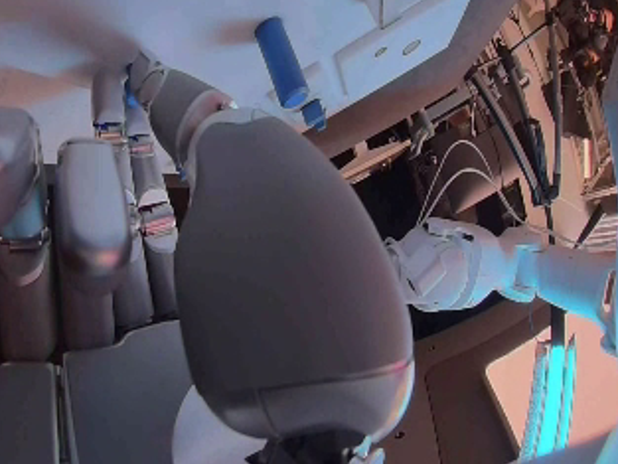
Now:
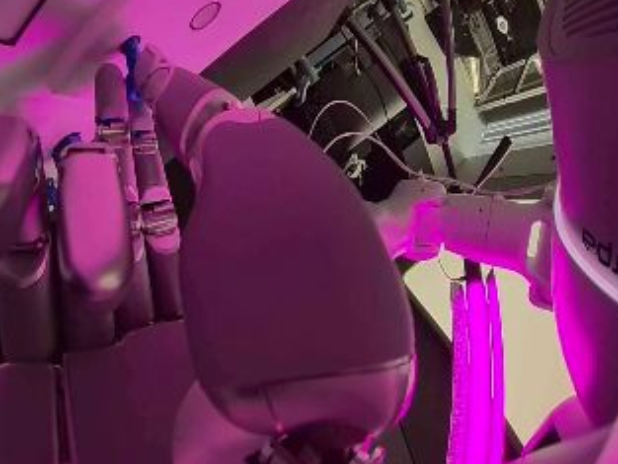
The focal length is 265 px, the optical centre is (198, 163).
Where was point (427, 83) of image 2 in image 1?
[536, 145]
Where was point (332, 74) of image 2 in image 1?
[447, 133]
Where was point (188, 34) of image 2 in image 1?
[396, 58]
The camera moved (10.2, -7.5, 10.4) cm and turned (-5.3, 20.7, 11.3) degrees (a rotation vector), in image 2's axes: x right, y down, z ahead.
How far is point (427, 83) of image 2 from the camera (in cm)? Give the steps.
Match in image 1: (536, 145)
Lens distortion: too large to triangulate
Estimated depth ~ 49.3 cm
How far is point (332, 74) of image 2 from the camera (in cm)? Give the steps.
Match in image 1: (447, 133)
Lens distortion: too large to triangulate
Estimated depth ~ 132.5 cm
